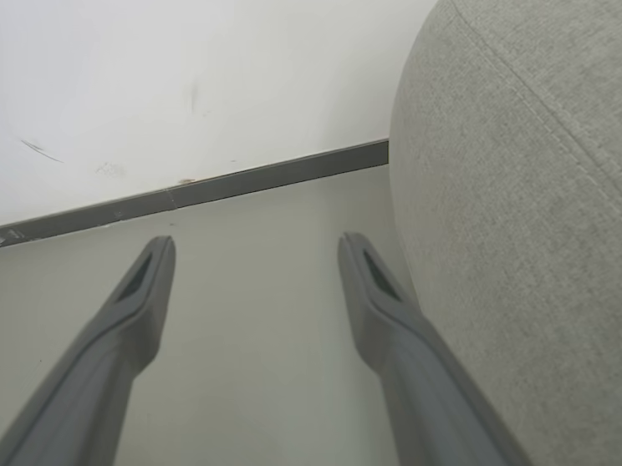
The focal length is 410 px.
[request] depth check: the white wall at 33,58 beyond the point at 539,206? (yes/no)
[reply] Yes.
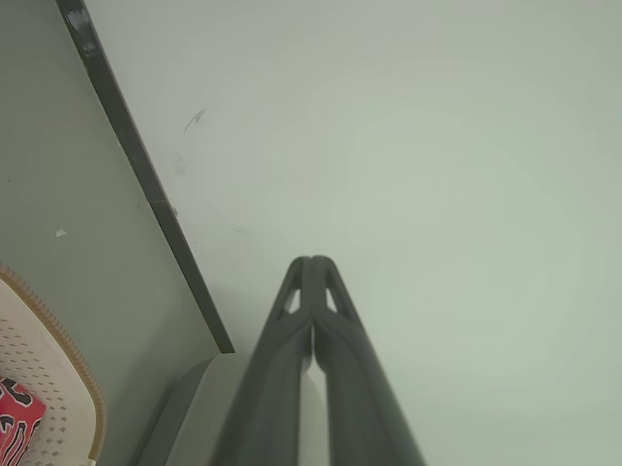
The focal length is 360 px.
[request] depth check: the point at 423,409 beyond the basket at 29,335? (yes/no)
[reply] Yes.
